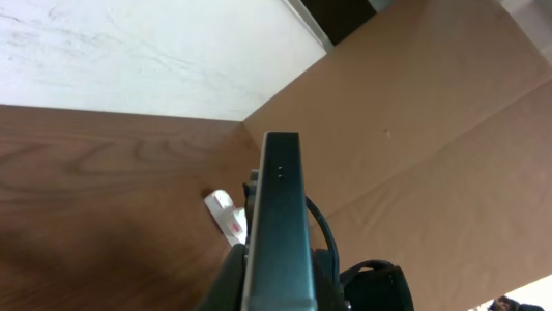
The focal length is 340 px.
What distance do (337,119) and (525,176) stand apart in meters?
0.492

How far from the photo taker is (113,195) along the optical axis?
1.670ft

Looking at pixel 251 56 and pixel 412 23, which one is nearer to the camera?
pixel 251 56

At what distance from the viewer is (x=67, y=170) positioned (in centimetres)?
46.6

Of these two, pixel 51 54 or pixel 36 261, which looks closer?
pixel 36 261

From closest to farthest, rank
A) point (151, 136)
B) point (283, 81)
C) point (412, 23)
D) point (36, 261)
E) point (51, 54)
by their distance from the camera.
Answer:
point (36, 261), point (51, 54), point (151, 136), point (412, 23), point (283, 81)

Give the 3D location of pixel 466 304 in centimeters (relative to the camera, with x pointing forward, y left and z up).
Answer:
(89.6, -50.2, -39.1)

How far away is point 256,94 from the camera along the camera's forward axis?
3.233ft

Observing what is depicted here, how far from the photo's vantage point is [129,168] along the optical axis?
22.57 inches

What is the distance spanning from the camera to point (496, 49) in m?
0.827

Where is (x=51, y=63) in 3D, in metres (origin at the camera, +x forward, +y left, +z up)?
(0.423, 0.290, 0.118)

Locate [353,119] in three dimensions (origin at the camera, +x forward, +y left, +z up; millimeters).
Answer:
(976, -225, 105)

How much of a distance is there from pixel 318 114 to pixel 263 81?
0.206 metres

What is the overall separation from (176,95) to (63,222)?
0.361m

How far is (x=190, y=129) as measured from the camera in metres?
0.833

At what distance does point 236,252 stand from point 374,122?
3.026 ft

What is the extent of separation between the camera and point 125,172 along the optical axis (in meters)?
0.560

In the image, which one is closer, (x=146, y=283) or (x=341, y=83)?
(x=146, y=283)

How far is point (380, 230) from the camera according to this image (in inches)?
38.14

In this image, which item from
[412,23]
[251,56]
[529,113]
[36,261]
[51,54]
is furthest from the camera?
[412,23]

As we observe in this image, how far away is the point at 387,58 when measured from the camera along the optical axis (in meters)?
0.928

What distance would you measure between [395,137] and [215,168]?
0.497m

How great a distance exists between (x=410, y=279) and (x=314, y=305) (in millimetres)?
1006
